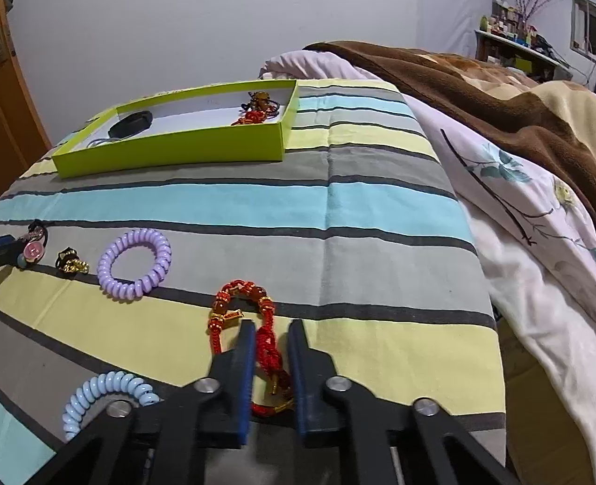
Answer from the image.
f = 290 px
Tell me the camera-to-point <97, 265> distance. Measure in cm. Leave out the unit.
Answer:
15.8
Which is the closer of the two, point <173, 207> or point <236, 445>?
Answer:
point <236, 445>
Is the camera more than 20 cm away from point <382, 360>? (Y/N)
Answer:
N.
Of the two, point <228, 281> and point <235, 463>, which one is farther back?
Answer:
point <228, 281>
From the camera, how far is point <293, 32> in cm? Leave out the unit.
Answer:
114.4
